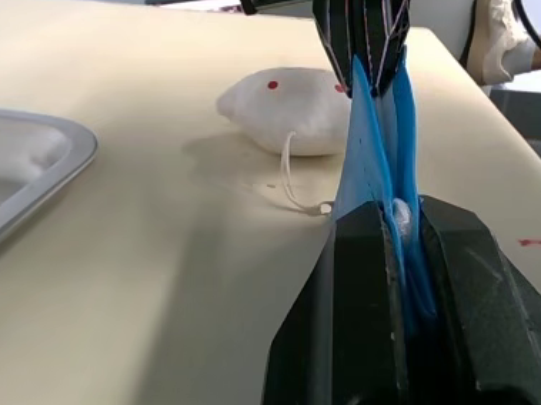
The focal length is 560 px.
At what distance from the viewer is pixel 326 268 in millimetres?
72

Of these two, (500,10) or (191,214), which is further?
(500,10)

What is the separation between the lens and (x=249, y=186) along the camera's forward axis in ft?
0.932

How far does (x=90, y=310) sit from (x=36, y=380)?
0.031 metres

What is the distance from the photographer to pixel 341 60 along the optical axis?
0.192m

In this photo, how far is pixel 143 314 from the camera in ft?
0.656

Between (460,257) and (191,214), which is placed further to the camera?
(191,214)

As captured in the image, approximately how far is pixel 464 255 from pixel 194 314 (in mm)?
142

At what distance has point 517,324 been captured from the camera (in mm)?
61

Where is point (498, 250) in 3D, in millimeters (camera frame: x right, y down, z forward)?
(30, 6, 71)

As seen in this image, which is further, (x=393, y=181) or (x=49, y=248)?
(x=49, y=248)

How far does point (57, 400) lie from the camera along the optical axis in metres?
0.169

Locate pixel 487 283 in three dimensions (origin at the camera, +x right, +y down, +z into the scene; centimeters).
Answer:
(2.6, 1.0, 6.6)

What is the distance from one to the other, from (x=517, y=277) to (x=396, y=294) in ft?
0.054

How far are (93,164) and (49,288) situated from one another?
102 millimetres

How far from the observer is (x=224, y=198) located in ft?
0.892

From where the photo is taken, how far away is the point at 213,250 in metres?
0.234

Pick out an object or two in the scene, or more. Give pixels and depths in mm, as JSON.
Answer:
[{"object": "white pouch", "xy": [289, 109], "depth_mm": 290}, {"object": "blue fabric", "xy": [376, 154], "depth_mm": 100}]
